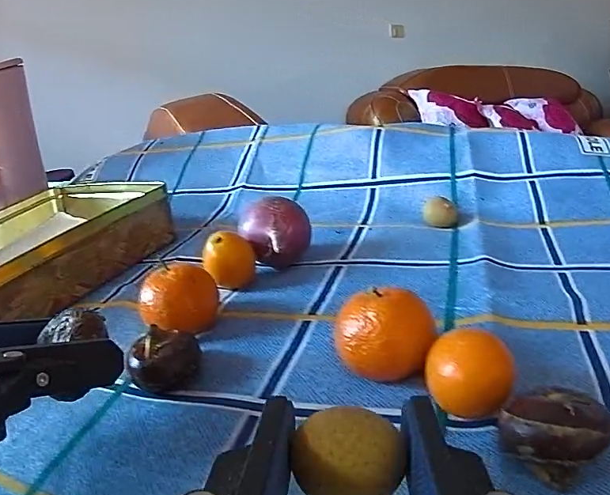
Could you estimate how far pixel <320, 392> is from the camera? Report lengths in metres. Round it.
0.21
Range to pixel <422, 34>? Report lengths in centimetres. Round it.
294
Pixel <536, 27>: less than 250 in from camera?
yes
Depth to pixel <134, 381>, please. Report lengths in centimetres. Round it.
22
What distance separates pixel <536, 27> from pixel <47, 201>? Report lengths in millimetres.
3783
